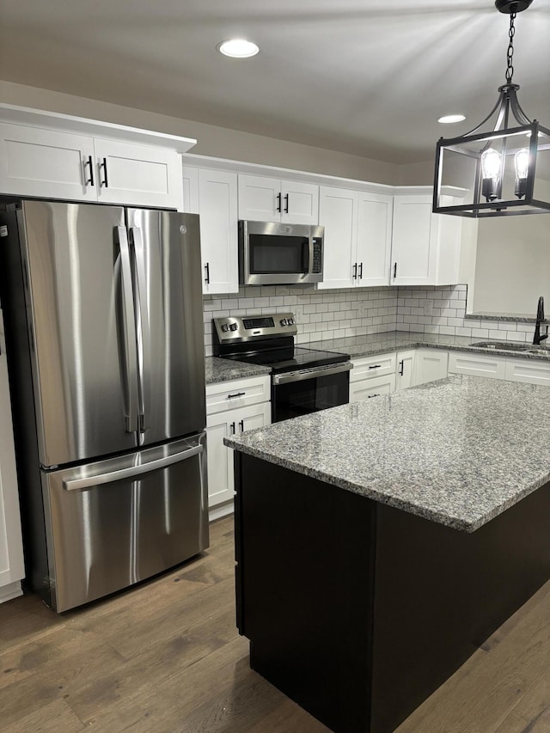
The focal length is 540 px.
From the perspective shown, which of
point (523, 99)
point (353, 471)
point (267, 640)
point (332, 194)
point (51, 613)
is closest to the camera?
point (353, 471)

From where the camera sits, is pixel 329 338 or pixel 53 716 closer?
pixel 53 716

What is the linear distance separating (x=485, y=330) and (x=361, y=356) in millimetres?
1426

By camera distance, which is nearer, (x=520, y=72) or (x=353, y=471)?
(x=353, y=471)

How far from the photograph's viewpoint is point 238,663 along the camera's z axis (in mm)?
2168

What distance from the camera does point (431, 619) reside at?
6.21ft

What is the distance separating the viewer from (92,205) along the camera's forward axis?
2312mm

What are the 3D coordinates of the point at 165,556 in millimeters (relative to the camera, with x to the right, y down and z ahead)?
(-562, 973, 2781)

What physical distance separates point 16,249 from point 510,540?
240cm

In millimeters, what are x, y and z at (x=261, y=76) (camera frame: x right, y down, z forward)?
(-67, -1469, 2744)

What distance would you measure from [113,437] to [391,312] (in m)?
3.61

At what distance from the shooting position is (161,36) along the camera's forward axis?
2.28 meters

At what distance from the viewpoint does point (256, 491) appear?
6.42ft

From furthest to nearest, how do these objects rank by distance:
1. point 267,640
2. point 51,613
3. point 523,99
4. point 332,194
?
1. point 332,194
2. point 523,99
3. point 51,613
4. point 267,640

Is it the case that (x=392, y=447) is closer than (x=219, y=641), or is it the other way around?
(x=392, y=447)

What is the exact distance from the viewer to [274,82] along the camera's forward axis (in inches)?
112

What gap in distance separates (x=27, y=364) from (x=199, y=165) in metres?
1.66

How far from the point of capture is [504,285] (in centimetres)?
589

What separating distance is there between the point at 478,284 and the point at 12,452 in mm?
5039

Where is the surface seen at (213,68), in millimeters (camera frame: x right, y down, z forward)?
(-299, -1453, 2645)

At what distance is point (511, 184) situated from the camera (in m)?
5.02

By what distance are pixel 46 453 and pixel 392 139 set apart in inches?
131

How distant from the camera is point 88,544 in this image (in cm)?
248
